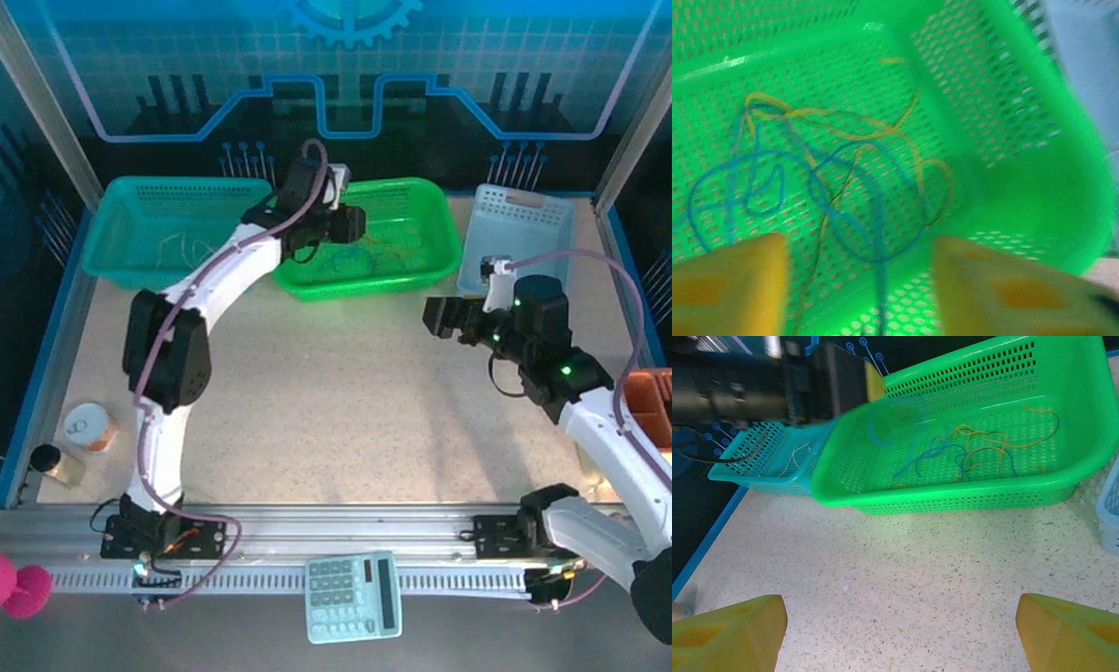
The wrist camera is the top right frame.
Forward gap along the gripper's pointing direction between gripper tips and the green basket at (1045, 175)?
152 mm
I need to center on the green basket at (1045, 175). Shift left or right?
right
